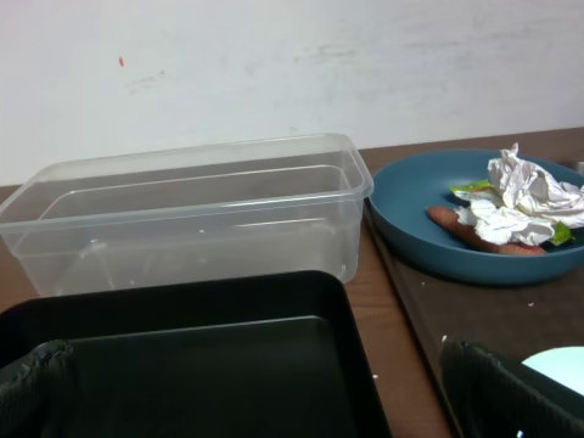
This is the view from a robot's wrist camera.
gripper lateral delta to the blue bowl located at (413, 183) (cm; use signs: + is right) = 17.6
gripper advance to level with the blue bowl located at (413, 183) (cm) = 35.0
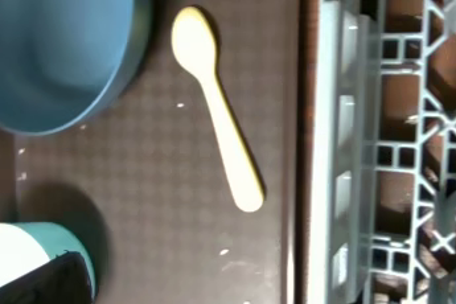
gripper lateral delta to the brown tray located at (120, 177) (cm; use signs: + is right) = -14.6
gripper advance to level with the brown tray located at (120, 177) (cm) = 23.8
